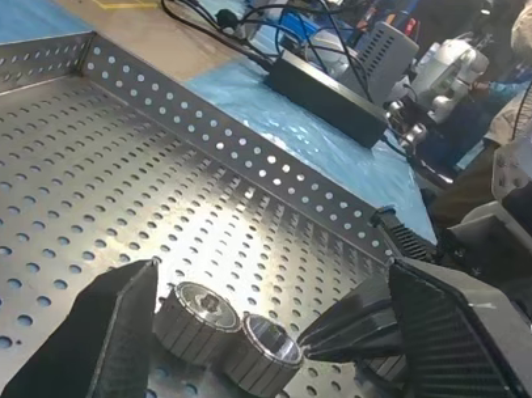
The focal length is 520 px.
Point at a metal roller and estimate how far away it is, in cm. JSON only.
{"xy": [197, 320], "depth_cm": 22.3}
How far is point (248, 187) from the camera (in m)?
0.43
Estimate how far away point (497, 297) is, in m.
0.08
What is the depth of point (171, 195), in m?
0.35
